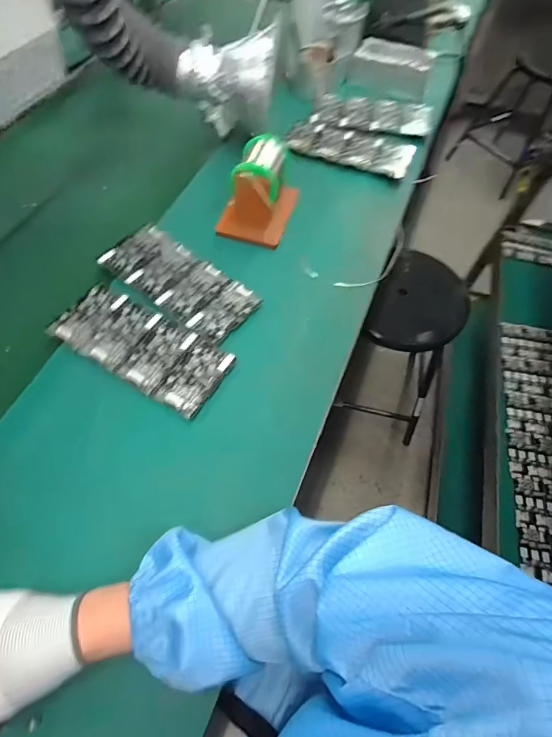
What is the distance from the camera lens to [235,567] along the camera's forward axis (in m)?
0.328

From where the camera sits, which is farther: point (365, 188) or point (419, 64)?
point (419, 64)

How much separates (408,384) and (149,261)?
38.93 inches

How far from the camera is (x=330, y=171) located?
71.2 cm

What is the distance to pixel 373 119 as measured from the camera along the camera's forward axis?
81.0 cm

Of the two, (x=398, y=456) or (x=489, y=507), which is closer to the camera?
(x=489, y=507)

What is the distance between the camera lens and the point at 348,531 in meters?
0.322

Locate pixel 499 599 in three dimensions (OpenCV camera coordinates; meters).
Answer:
(0.120, 0.126, 0.215)

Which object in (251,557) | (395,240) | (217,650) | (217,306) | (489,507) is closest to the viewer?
(217,650)

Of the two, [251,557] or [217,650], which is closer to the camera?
[217,650]

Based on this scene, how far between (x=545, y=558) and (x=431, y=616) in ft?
2.204

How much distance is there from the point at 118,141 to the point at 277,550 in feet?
2.734

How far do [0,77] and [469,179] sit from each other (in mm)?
1959

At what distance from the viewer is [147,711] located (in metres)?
0.309

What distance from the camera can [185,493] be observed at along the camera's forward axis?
49.0cm

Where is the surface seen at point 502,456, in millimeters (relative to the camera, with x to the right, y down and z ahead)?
(445, 181, 808)

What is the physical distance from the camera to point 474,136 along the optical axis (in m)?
2.030

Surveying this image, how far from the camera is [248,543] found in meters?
0.357

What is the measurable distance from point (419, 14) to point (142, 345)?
3.140ft

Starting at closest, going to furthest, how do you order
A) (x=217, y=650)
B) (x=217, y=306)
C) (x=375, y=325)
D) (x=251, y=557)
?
(x=217, y=650) → (x=251, y=557) → (x=217, y=306) → (x=375, y=325)

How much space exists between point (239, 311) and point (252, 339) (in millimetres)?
42

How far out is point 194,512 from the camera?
488 millimetres

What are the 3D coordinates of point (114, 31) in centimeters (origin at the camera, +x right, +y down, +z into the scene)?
(-22.7, -46.3, 57.3)
